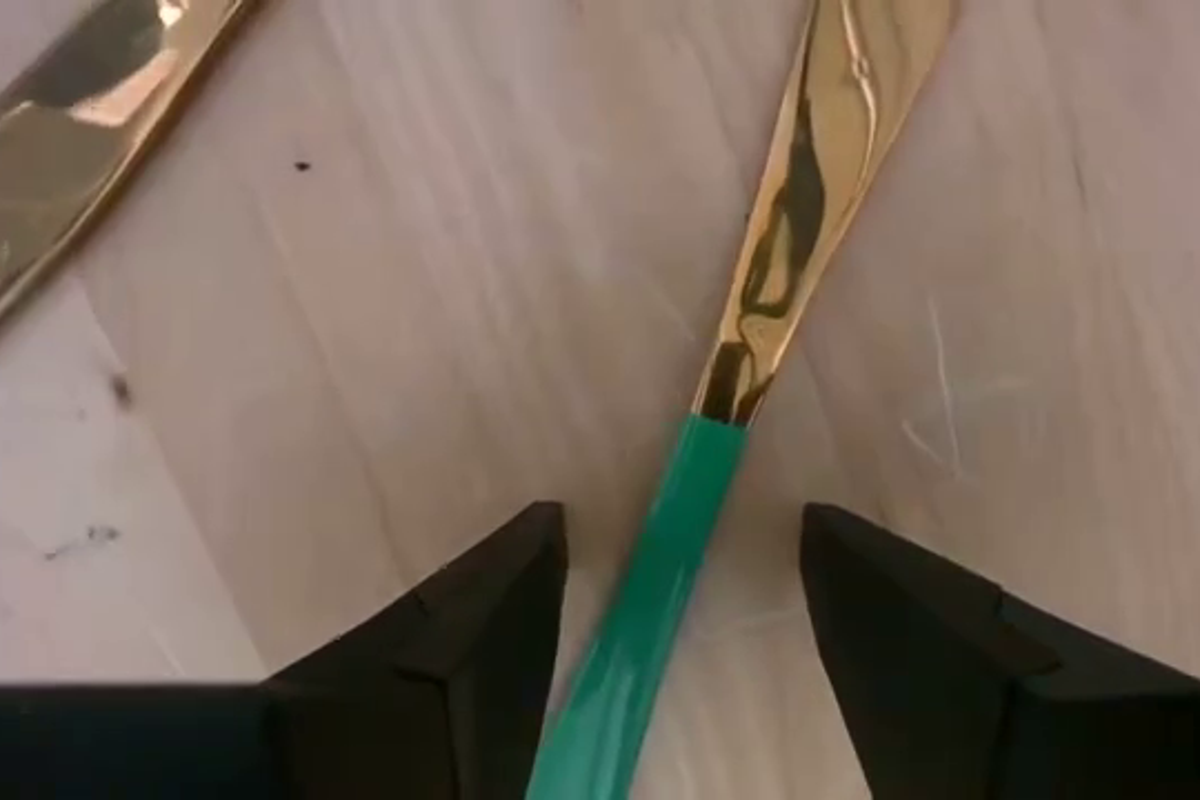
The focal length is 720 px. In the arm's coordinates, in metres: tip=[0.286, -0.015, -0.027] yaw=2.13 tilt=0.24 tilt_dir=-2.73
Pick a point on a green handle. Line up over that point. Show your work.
Green handle: at (587, 756)
Going straight down, the gripper lands at: (697, 532)
Error right in the picture ≈ -0.017 m
Error up in the picture ≈ -0.029 m
Picture right, in the arm's axes = (cos(yaw), sin(yaw)) = (cos(2.13), sin(2.13)) = (-0.531, 0.848)
Picture up, in the arm's axes = (-sin(yaw), cos(yaw)) = (-0.848, -0.531)
Move = error right · picture right + error up · picture up = -0.017 · (-0.531, 0.848) + (-0.029) · (-0.848, -0.531) = (0.034, 0.001) m
Goal = tip + move = (0.286, -0.015) + (0.034, 0.001) = (0.320, -0.014) m
Distance to move = √(0.034² + 0.001²) = 0.034 m
Lined up to begin with (within 0.02 m)? 0.034 ≥ 0.02, so no
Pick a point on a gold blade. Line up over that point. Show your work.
Gold blade: at (14, 190)
Going straight down, the gripper lands at: (697, 532)
Error right in the picture ≈ -0.083 m
Error up in the picture ≈ 0.048 m
Picture right, in the arm's axes = (cos(yaw), sin(yaw)) = (cos(2.13), sin(2.13)) = (-0.531, 0.848)
Picture up, in the arm's axes = (-sin(yaw), cos(yaw)) = (-0.848, -0.531)
Move = error right · picture right + error up · picture up = -0.083 · (-0.531, 0.848) + 0.048 · (-0.848, -0.531) = (0.003, -0.096) m
Goal = tip + move = (0.286, -0.015) + (0.003, -0.096) = (0.289, -0.111) m
Distance to move = √(0.003² + (-0.096)²) = 0.096 m
Lined up to begin with (within 0.02 m)? 0.096 ≥ 0.02, so no
